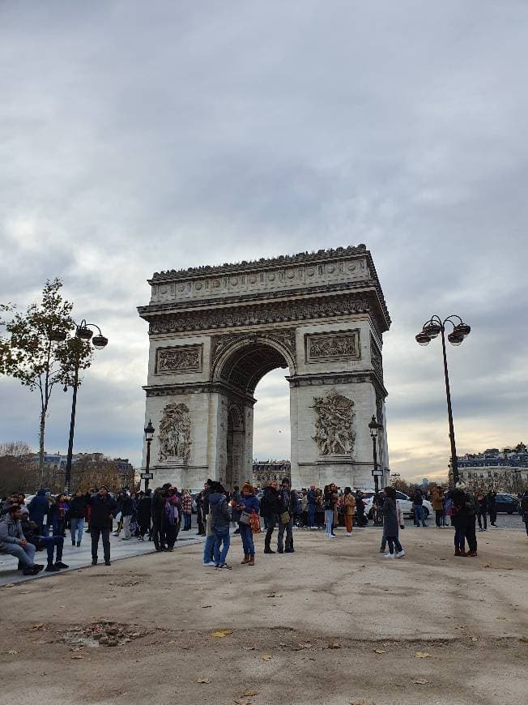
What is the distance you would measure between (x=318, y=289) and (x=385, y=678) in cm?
2950

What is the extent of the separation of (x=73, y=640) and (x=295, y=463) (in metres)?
25.8

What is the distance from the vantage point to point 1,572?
1051 centimetres

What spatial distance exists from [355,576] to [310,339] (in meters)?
24.3

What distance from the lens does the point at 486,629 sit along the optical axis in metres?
6.05

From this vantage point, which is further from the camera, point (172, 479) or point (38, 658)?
point (172, 479)

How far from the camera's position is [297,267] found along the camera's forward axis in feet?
113

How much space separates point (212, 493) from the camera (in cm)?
1191

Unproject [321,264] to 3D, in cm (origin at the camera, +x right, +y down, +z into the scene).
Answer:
(351, -533, 3397)

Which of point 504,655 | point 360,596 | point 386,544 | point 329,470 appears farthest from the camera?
point 329,470

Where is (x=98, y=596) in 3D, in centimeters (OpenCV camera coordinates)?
(-241, 355, 814)

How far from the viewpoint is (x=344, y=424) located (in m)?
30.8

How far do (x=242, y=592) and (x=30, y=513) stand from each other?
6.48 m

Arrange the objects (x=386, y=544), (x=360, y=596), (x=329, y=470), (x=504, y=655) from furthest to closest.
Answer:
(x=329, y=470) → (x=386, y=544) → (x=360, y=596) → (x=504, y=655)

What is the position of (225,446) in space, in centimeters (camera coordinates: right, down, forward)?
(-239, 581, 3475)

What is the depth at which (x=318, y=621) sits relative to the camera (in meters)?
6.34

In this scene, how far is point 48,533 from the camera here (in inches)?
615

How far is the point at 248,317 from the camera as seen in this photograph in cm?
3494

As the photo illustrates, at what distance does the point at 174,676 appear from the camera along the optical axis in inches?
184

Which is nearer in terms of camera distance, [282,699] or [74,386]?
[282,699]

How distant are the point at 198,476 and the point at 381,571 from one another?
77.6ft

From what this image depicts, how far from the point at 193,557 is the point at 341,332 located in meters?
21.7

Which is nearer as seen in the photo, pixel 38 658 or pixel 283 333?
pixel 38 658
